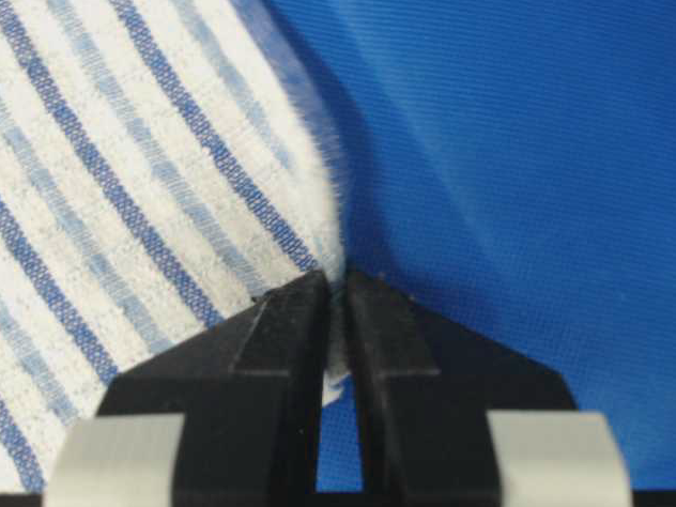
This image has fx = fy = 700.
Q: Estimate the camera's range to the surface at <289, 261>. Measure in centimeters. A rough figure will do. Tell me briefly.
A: Close to 17 cm.
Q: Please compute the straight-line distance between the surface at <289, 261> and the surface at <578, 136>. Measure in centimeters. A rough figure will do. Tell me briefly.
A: approx 7 cm
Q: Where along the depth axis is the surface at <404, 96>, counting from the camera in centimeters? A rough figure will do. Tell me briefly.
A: 16 cm from the camera.
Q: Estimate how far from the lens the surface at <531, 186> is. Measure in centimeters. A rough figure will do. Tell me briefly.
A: 16 cm, roughly.
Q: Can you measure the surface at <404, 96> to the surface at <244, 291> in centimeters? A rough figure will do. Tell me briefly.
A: Around 6 cm.
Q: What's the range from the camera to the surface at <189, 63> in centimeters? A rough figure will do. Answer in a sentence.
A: It's roughly 17 cm from the lens.
